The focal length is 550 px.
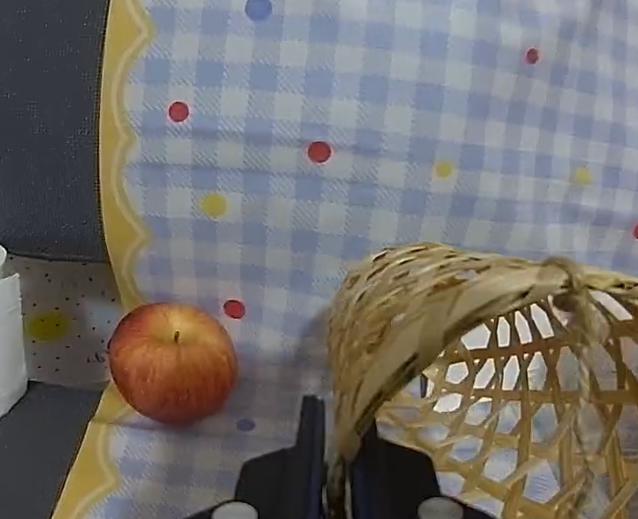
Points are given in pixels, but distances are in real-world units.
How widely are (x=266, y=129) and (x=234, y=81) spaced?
34mm

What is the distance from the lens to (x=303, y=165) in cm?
31.1

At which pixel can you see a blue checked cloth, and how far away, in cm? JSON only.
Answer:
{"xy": [424, 81], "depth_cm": 29.4}

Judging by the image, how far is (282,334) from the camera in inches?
14.46

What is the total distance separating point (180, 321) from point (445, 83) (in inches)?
8.53

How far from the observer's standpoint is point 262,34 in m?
0.288

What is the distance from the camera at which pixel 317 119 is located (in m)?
0.301

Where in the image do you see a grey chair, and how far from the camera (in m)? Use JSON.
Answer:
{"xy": [7, 81], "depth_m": 0.286}

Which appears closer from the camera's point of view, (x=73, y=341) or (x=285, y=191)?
(x=285, y=191)

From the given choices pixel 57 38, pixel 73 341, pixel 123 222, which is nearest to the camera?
pixel 57 38

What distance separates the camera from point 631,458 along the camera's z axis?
12.5cm

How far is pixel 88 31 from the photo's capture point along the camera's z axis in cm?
28.2

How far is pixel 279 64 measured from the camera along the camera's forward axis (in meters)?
0.293

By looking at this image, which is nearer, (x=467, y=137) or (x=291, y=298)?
(x=467, y=137)

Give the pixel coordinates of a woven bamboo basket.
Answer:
(539, 400)

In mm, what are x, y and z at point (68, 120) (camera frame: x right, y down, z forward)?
(-151, -84, 298)

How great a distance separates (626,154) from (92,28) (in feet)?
1.191

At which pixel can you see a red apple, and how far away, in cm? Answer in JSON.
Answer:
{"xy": [173, 362], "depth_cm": 31.5}

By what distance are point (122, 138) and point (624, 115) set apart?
0.333 meters

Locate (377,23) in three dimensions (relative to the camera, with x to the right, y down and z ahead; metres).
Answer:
(0.032, -0.133, 0.285)

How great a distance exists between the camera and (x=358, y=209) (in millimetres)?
321
